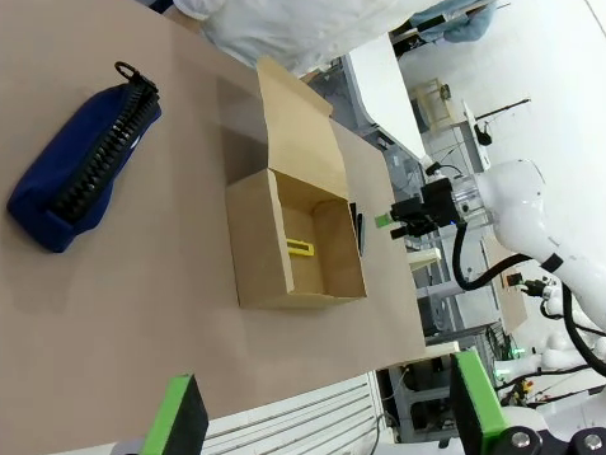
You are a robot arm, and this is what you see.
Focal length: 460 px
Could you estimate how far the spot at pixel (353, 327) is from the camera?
894mm

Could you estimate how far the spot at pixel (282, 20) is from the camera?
788mm

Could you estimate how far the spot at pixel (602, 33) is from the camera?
3673mm

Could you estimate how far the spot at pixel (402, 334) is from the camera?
1085mm

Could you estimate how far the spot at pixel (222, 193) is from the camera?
676mm

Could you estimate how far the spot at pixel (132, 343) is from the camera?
470mm

